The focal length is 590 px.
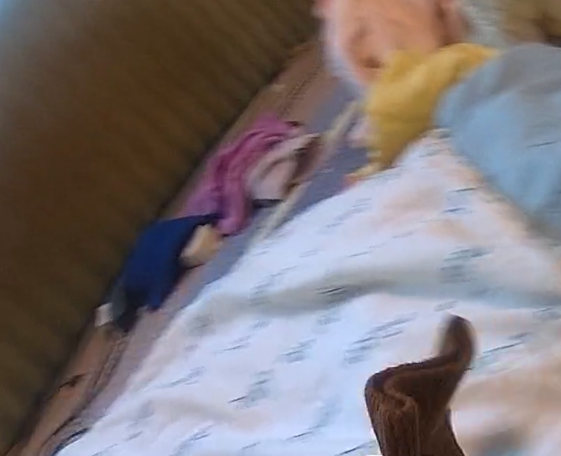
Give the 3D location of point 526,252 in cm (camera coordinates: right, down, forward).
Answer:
(9.5, 0.8, 21.6)

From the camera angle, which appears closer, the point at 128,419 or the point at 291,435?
the point at 291,435

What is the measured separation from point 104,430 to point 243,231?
0.421 meters

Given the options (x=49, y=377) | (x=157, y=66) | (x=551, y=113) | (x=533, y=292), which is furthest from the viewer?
(x=157, y=66)

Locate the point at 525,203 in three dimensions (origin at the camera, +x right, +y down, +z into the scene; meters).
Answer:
(0.104, -0.013, 0.239)

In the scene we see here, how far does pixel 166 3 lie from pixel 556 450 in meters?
1.643

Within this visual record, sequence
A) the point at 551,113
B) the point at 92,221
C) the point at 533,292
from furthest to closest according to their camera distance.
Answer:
the point at 92,221
the point at 551,113
the point at 533,292

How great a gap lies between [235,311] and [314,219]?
0.102 metres

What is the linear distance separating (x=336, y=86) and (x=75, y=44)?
2.423 feet

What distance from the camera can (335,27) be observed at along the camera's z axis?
63.1cm

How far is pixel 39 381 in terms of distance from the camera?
114.8cm

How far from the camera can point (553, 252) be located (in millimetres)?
208

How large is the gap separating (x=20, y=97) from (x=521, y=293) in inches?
52.52

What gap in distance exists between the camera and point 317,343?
31.8 centimetres

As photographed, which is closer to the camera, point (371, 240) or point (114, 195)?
point (371, 240)

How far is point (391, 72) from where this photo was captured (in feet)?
1.561

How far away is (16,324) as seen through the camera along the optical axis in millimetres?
1155

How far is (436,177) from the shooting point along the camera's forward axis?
301 mm

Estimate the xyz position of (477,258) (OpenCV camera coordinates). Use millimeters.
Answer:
(82, 12, 236)

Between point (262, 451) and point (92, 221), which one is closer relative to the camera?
point (262, 451)

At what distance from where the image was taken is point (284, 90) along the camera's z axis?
4.777ft

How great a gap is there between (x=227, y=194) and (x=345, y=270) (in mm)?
597

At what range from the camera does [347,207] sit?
35.6cm
